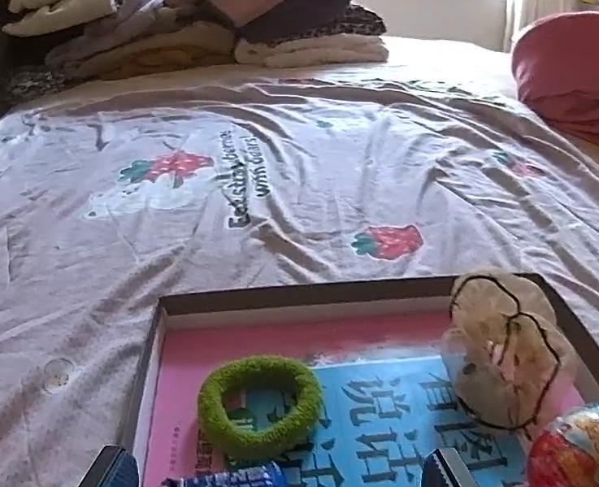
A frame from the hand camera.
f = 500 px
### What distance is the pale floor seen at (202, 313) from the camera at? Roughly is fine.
I don't see the pale floor anywhere in the frame.

### what is distance of the shallow box seen at (578, 328) to the camera
Roughly is fine.
The camera is 13 in from the shallow box seen at (578, 328).

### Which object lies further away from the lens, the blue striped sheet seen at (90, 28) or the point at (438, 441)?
This image doesn't seem to have a blue striped sheet in it.

### Compare the depth of the point at (534, 130) and the bed sheet seen at (131, 254). Which is farther?
My answer is the point at (534, 130).

### The point at (159, 318) is how far from the camera? Roughly is fine.
The depth is 14 in.

